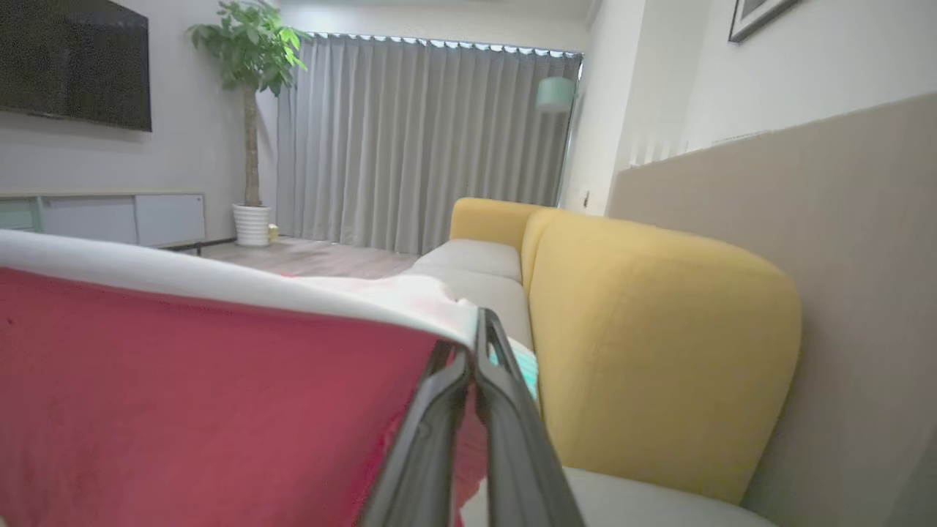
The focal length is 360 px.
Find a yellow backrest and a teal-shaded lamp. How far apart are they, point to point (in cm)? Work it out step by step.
Yellow backrest: at (665, 312), depth ≈ 49.2 cm
Teal-shaded lamp: at (558, 88), depth ≈ 290.9 cm
Gap in the image plane ≈ 174.5 cm
Depth gap = 290.9 - 49.2 = 241.7 cm
Distance = sqrt(gap in the image plane^2 + depth gap^2) = sqrt(174.5^2 + 241.7^2) = 298.1 cm
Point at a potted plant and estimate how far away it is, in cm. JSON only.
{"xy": [252, 45], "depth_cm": 276.6}
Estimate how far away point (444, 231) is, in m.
3.872
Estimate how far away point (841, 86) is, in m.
0.788
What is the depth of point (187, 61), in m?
2.579
